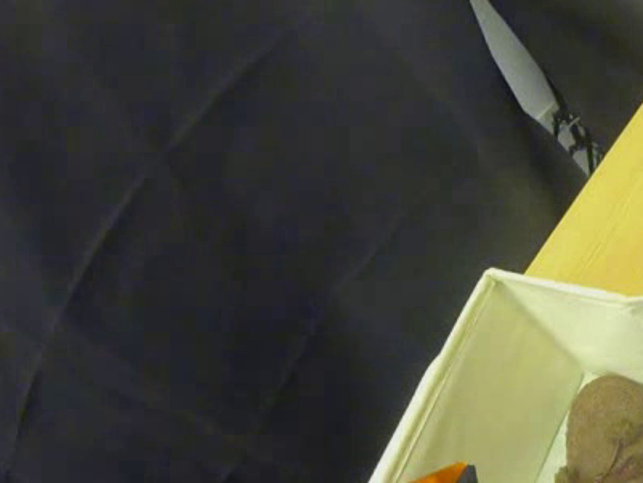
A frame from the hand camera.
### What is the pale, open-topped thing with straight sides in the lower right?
A cream-coloured box or bin.

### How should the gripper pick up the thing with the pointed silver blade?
Grip it by the patterned handle end and keep the blade pointed away from people.

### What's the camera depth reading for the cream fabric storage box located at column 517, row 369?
About 308 mm.

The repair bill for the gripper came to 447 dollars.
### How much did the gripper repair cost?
447 dollars.

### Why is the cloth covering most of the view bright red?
It isn't red; it's dark, nearly black.

